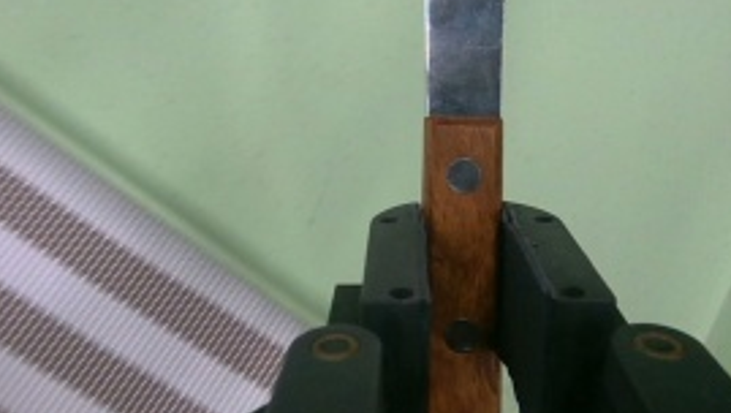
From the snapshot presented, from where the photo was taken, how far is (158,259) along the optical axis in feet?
0.523

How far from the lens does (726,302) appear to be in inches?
7.36

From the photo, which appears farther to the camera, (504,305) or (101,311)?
(101,311)

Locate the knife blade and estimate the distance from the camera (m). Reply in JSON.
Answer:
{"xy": [466, 1], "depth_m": 0.089}

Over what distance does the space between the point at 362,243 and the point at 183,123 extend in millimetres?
59

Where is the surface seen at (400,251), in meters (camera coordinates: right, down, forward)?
(0.005, 0.006, 0.085)

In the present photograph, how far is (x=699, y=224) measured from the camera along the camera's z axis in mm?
192

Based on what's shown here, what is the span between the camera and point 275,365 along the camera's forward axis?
0.532 feet

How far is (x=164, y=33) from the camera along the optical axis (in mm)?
169

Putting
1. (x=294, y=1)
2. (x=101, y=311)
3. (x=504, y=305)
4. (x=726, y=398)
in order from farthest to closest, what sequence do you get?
1. (x=294, y=1)
2. (x=101, y=311)
3. (x=504, y=305)
4. (x=726, y=398)

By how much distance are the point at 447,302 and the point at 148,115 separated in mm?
108

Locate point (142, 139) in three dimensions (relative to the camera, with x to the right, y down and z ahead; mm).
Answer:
(-59, -18, 162)

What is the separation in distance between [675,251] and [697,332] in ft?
0.090

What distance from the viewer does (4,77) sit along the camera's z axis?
15.7 centimetres

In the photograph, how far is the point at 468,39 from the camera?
89mm

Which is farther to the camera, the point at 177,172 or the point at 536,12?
the point at 536,12

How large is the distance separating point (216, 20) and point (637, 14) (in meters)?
0.142

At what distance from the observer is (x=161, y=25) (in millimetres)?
169
